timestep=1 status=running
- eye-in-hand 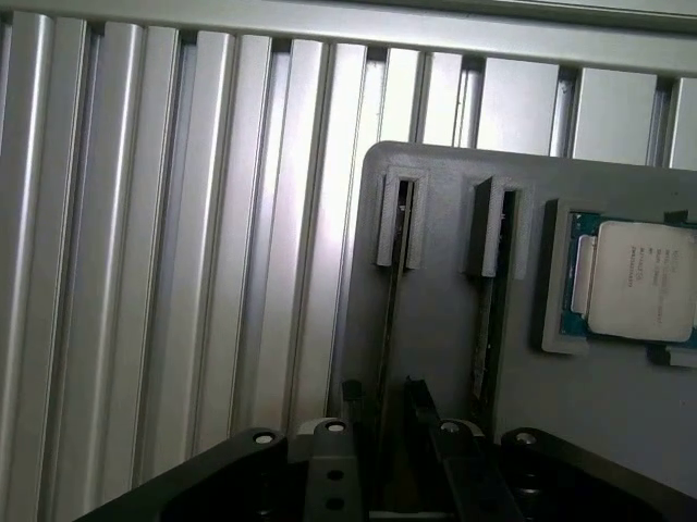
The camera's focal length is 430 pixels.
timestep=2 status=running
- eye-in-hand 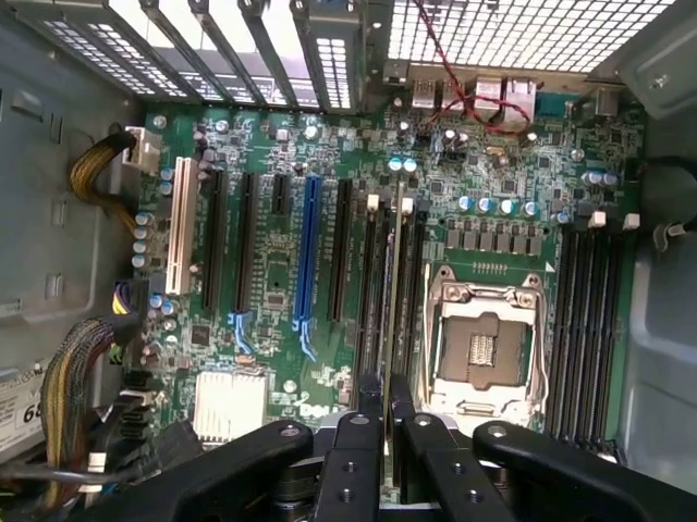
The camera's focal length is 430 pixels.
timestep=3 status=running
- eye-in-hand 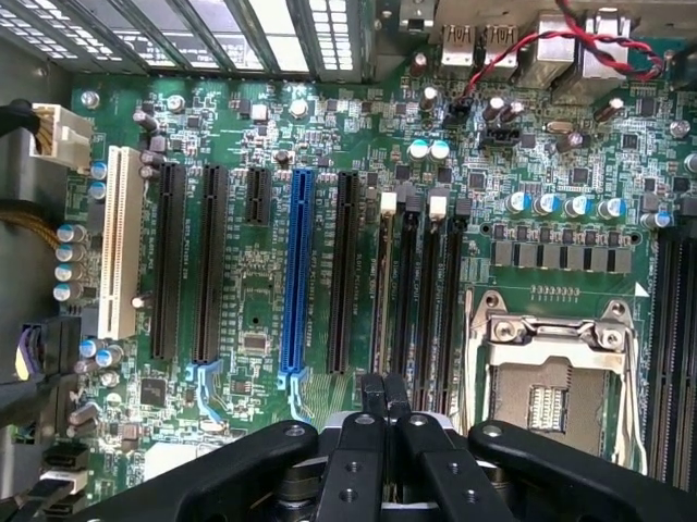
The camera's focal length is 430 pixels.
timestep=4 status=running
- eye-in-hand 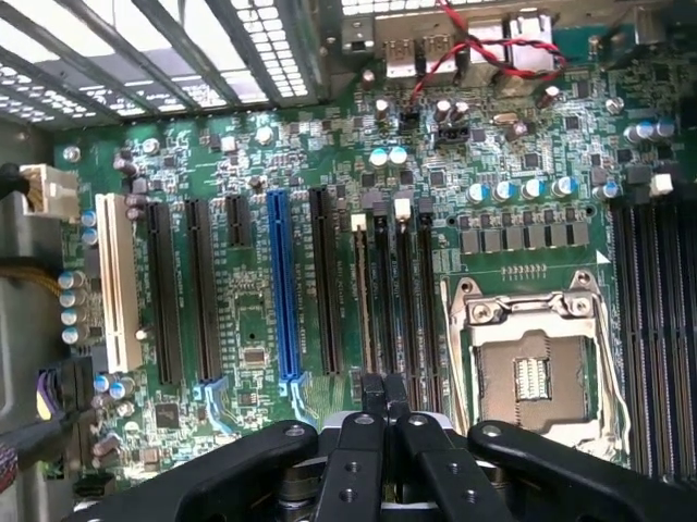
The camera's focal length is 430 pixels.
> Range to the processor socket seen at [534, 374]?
About 0.21m.
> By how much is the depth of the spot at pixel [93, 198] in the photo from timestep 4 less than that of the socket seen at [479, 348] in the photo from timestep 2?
0.06m.
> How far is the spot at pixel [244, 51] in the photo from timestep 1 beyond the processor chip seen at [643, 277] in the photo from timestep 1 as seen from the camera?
About 0.03m.
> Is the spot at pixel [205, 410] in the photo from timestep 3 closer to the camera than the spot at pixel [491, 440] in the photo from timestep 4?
No.
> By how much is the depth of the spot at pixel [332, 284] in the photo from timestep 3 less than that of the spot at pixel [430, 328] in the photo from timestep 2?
0.08m.
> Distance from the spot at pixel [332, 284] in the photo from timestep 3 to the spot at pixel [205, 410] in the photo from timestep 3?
About 0.08m.
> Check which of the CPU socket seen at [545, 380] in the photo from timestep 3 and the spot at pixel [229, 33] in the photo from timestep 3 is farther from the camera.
The CPU socket seen at [545, 380] in the photo from timestep 3.
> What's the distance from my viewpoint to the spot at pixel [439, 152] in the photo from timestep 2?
About 0.27m.
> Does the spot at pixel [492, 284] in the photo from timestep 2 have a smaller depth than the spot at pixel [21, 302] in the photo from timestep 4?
No.
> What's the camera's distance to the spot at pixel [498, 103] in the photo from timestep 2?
About 0.24m.
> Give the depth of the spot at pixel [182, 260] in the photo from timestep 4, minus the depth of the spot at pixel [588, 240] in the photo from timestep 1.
0.06m.
